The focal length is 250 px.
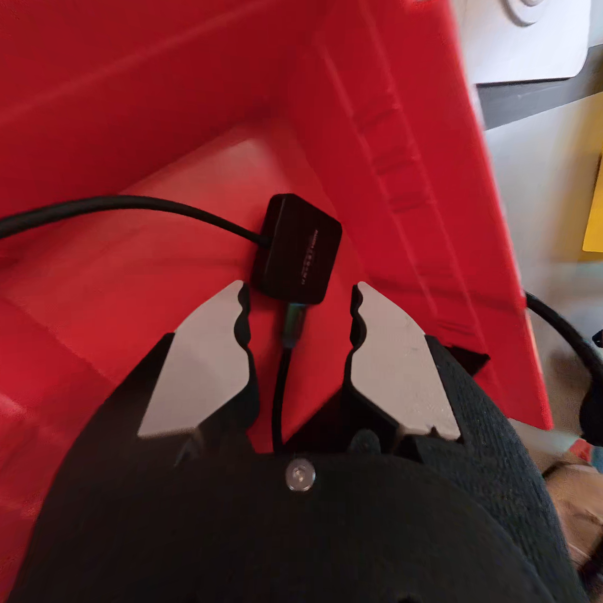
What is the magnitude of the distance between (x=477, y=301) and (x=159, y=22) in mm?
181

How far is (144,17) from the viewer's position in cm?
6.5

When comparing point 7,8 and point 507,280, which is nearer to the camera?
point 7,8

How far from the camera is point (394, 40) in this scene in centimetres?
9.8

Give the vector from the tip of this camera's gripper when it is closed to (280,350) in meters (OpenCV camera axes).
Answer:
(-0.016, 0.046, 0.047)

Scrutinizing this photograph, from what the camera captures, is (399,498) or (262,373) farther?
(262,373)

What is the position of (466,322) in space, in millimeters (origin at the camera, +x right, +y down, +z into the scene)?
(109, 14, 167)

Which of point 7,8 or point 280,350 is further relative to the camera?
point 280,350

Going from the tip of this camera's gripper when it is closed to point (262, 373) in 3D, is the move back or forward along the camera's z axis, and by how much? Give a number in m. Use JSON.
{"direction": "forward", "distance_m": 0.043}

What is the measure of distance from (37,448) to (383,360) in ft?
0.426

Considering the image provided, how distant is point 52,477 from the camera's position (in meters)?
0.092

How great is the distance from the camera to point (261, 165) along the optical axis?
0.534ft

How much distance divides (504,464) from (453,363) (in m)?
0.030

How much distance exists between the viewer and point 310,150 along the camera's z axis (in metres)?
0.168

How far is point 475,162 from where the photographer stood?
0.105 m

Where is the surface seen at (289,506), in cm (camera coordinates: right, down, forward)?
(-0.2, 3.7, 4.5)

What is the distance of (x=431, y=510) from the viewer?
0.148 feet

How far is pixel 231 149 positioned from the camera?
0.154 metres

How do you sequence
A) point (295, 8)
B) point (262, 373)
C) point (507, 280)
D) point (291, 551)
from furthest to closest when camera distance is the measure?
point (262, 373) → point (507, 280) → point (295, 8) → point (291, 551)

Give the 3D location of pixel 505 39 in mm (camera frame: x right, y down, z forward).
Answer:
(182, -234, 226)

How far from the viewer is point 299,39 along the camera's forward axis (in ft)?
0.375

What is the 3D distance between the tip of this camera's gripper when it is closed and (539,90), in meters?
0.343

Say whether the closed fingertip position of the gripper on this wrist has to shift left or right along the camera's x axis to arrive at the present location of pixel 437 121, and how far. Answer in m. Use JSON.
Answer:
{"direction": "right", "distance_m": 0.057}

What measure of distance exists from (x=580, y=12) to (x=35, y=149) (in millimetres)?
480

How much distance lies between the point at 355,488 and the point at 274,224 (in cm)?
12.4

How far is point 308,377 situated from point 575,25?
1.463 feet

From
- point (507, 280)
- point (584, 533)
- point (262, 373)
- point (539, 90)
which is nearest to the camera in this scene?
point (507, 280)
